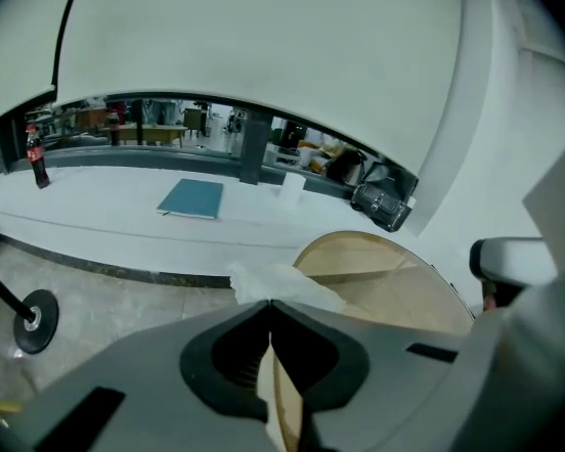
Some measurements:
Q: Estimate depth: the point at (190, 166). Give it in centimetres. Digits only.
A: 53
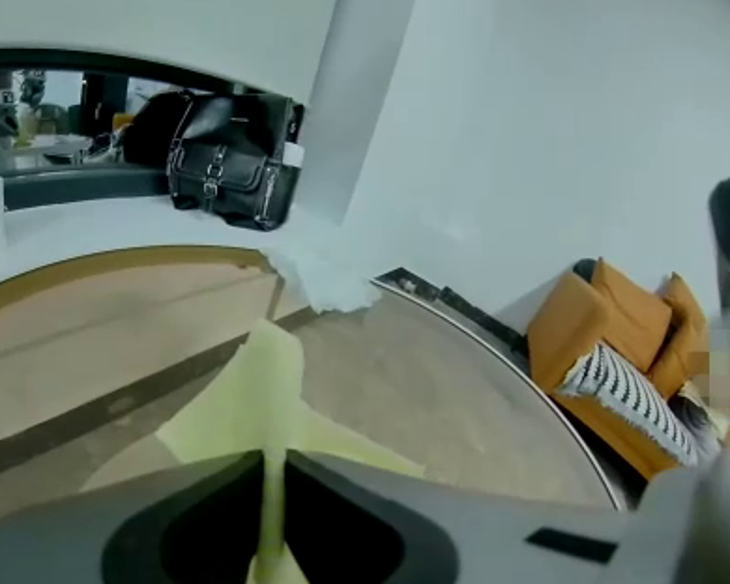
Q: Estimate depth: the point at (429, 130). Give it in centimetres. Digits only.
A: 103
